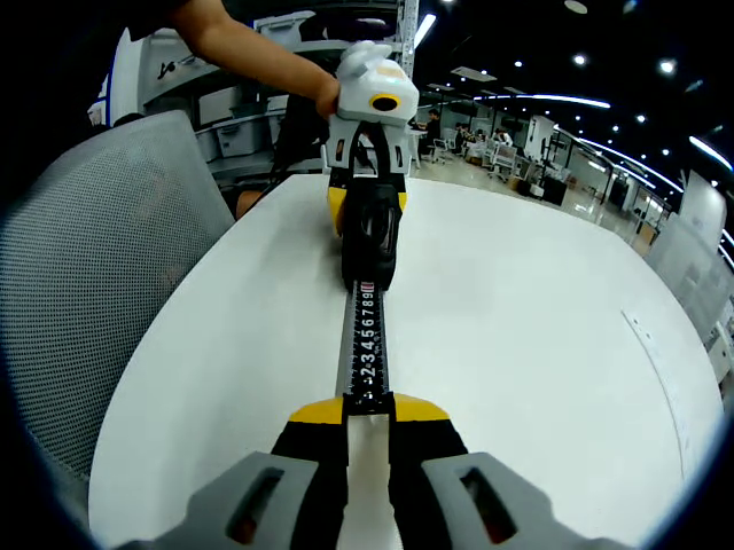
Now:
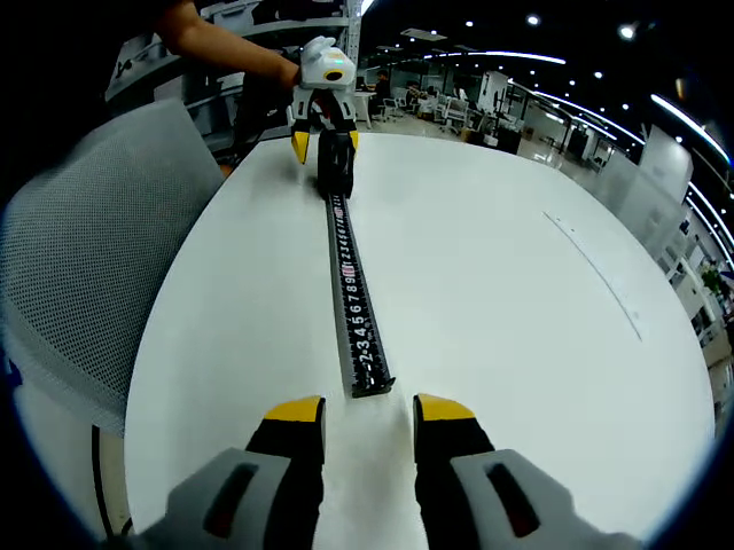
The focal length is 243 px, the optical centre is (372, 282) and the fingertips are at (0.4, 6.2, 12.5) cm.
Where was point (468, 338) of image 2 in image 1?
out of view
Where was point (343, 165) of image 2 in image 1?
[381, 238]
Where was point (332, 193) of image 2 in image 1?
[360, 280]
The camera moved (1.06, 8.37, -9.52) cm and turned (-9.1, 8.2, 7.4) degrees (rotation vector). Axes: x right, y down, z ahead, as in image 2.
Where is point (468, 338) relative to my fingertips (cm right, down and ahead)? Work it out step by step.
Match in image 1: out of view, so can't triangulate
Depth by eye ≈ 17.7 cm
Right of the camera ≈ 7.5 cm
Down from the camera ≈ 4.4 cm
Offset = (right, down, depth) - fingertips = (7.5, 4.4, 17.7) - (0.4, 6.2, 12.5) = (7.1, -1.8, 5.2) cm
Would the fingertips close on that exact spot? no
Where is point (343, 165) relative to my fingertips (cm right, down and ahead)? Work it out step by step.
Match in image 1: (381, 238)
Lens distortion: too large to triangulate
Depth by eye ≈ 27.8 cm
Right of the camera ≈ -3.7 cm
Down from the camera ≈ -14.7 cm
Offset = (right, down, depth) - fingertips = (-3.7, -14.7, 27.8) - (0.4, 6.2, 12.5) = (-4.1, -20.9, 15.3) cm
Would the fingertips close on that exact spot? no
